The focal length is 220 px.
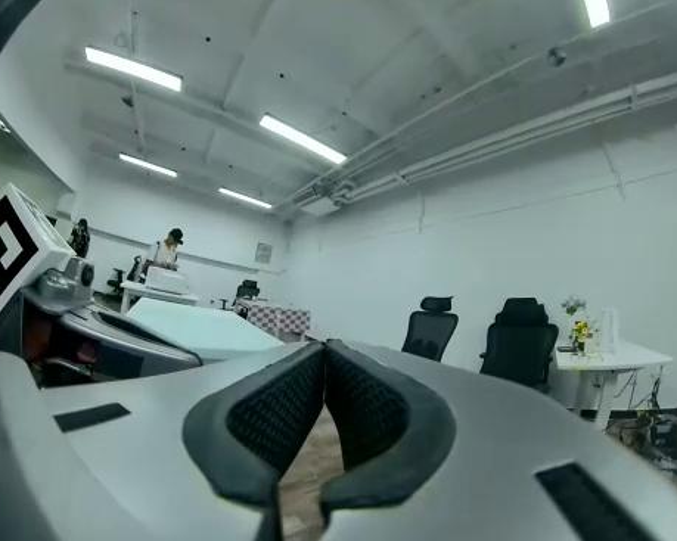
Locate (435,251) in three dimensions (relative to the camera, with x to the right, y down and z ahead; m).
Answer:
(1.296, -0.228, 2.831)

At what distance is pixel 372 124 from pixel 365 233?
1843mm

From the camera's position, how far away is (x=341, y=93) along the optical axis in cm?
241.2

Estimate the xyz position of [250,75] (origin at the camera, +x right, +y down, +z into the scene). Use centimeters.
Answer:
(-116.9, -252.9, 210.1)

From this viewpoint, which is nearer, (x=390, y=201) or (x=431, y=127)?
(x=431, y=127)

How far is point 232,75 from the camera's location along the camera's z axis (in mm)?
2080

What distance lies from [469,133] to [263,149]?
3409 millimetres

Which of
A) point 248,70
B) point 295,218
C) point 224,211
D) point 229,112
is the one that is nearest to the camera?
point 248,70

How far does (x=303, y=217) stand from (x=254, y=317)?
3.483m

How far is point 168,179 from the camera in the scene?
4.015 m

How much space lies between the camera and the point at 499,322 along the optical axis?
1.535 metres

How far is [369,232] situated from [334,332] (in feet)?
6.304

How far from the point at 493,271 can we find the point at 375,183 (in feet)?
6.553

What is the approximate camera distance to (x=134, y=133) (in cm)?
282.8

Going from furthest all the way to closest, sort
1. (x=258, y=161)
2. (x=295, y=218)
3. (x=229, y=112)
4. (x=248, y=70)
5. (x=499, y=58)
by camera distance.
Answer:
(x=295, y=218) > (x=258, y=161) > (x=229, y=112) > (x=248, y=70) > (x=499, y=58)

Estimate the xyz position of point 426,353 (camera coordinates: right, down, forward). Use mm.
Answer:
(747, 716, 1824)

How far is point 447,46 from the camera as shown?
61.81 inches

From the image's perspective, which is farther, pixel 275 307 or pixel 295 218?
pixel 295 218

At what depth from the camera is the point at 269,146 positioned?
10.349 ft

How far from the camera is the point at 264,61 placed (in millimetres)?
1905

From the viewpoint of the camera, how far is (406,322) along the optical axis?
3.012m

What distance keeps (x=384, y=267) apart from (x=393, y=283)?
0.314 m

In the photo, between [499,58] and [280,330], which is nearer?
[499,58]
